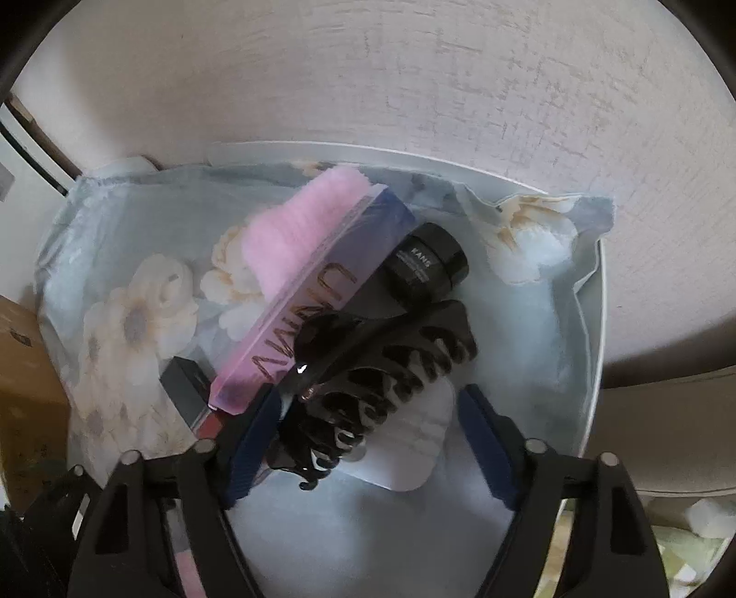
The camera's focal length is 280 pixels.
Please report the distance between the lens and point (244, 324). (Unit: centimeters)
About 15.8 cm

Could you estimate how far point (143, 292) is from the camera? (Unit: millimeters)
About 183 mm

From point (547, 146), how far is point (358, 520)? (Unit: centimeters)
About 20.4 cm

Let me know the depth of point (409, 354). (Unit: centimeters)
About 10.1 cm

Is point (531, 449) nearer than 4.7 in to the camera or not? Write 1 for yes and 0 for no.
1

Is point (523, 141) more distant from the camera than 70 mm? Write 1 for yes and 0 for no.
1

